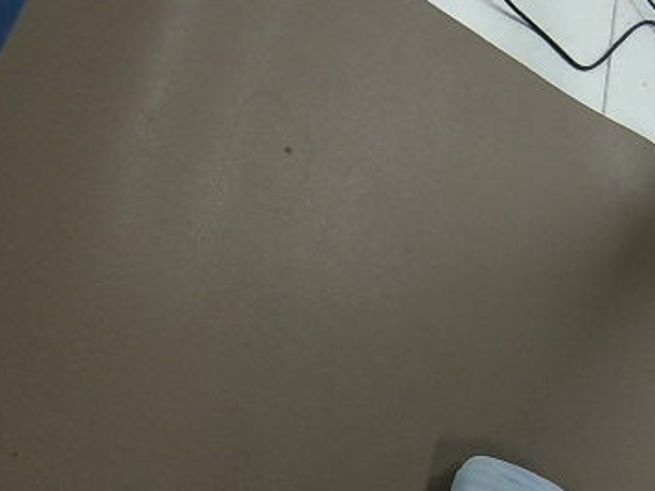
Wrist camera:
Question: Does the spot at pixel column 83, row 319 fall at a range of less than 70 centimetres from the camera? Yes or no?
Answer: yes

Question: What's the distance to the spot at pixel column 11, row 398 from the camera position? Report lengths in cm.
Answer: 28.6 centimetres

Question: Which object, the spot at pixel column 652, row 37 or the spot at pixel column 354, row 355, has more distance to the camera?
Answer: the spot at pixel column 652, row 37

Question: Is distance camera to the spot at pixel column 411, row 177 smaller than 20 centimetres? Yes or no?
Answer: no

Question: how far apart the spot at pixel column 188, row 388 and the spot at pixel column 11, row 398
Report lengths in cm.
Answer: 6.0 centimetres

Question: Checking: how far is the spot at pixel column 411, row 177 from the spot at pixel column 76, row 412? Report lengths in cm.
Answer: 18.2 centimetres

Question: i need the depth for the spot at pixel column 188, row 388
Report lengths in cm.
Answer: 31.7 centimetres

Question: Range to the spot at pixel column 76, row 412? Report lengths in cm.
Answer: 29.5 centimetres

